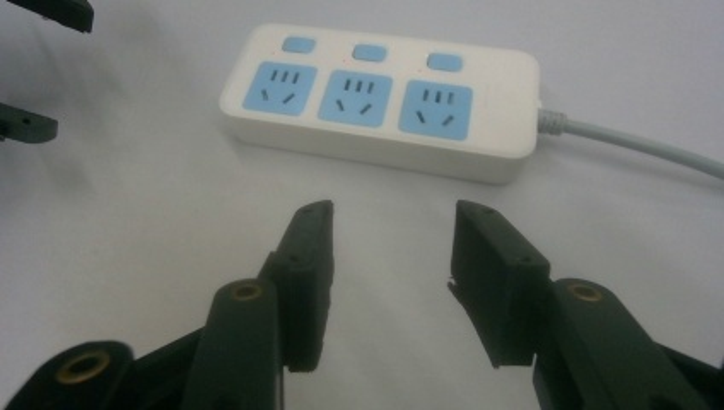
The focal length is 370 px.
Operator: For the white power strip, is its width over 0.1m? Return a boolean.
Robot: false
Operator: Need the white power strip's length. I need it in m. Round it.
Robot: 0.17m
